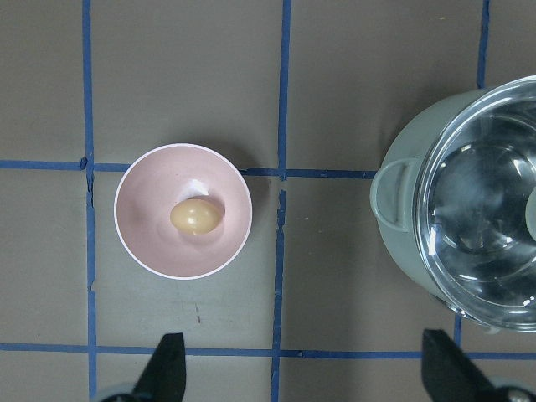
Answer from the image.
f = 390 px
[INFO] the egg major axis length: 5.9 centimetres
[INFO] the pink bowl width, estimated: 14.9 centimetres
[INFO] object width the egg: 4.1 centimetres
